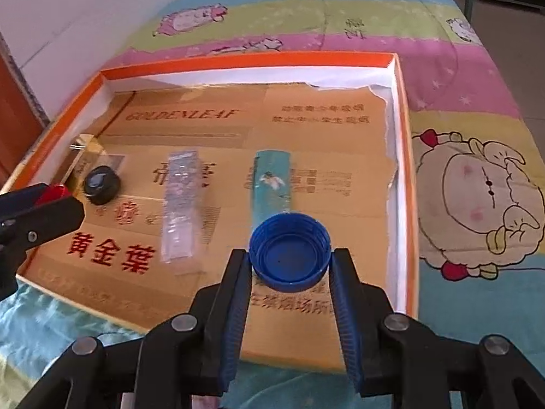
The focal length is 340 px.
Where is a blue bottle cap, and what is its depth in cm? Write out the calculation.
Location: (290, 252)
Edge pixels: (289, 212), (289, 292)
Size in the image = 292 − 212 = 80 px
Real size ≈ 3.1 cm
Depth = focal length × real size ÷ size in the image = 340 × 3.1 ÷ 80 = 13.2 cm
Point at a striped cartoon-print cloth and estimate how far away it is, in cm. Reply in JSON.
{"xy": [486, 173], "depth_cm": 20.4}
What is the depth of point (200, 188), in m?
0.21
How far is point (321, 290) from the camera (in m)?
0.17
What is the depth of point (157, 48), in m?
0.40
